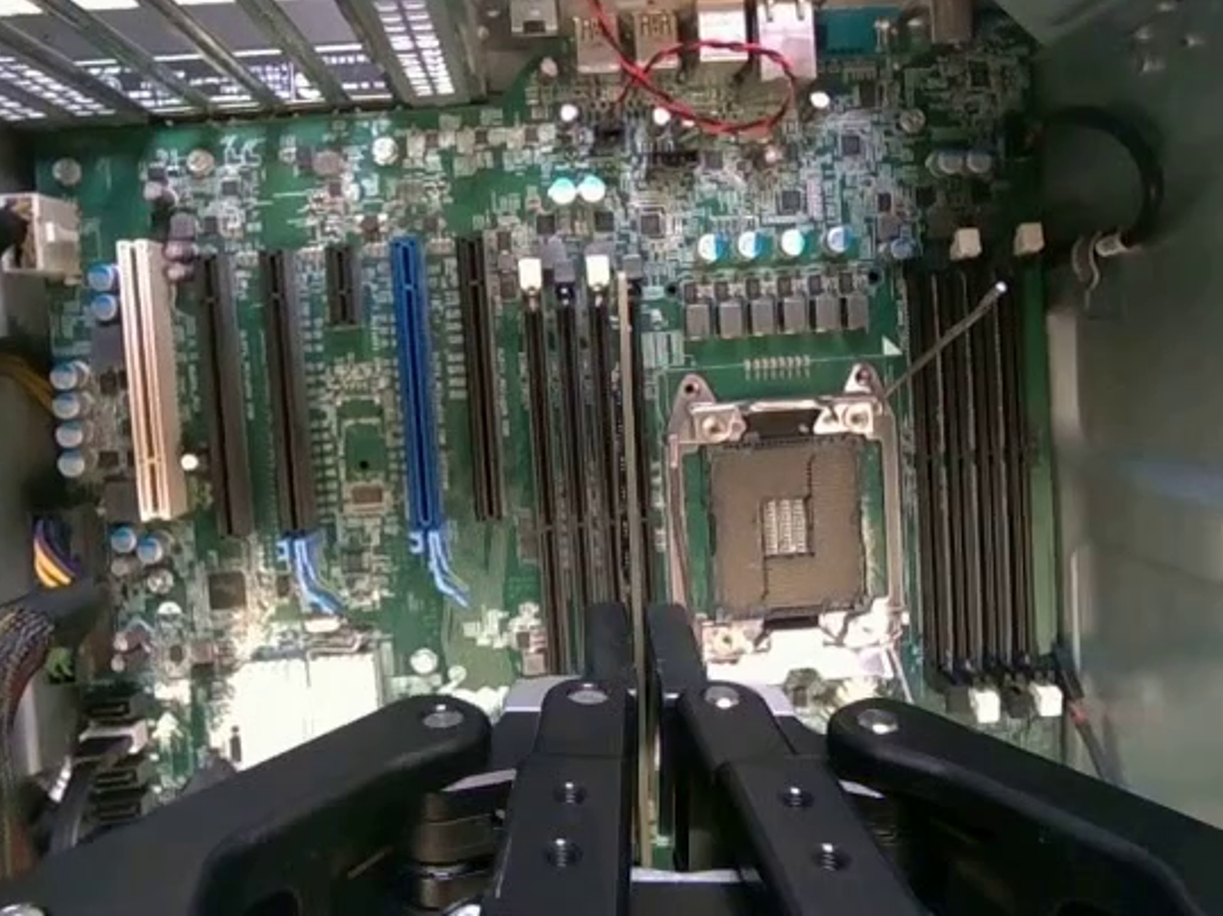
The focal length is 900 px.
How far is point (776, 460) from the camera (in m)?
0.29
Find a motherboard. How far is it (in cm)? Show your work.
Pixel: (421, 382)
Opposite edges: (59, 444), (1044, 375)
Size in the image = √((1044 − 59)² + (444 − 375)²) = 987 px
True size ≈ 31.9 cm
Depth = focal length × true size ÷ size in the image = 900 × 31.9 ÷ 987 = 29.1 cm
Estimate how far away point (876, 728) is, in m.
0.10
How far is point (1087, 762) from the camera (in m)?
0.29
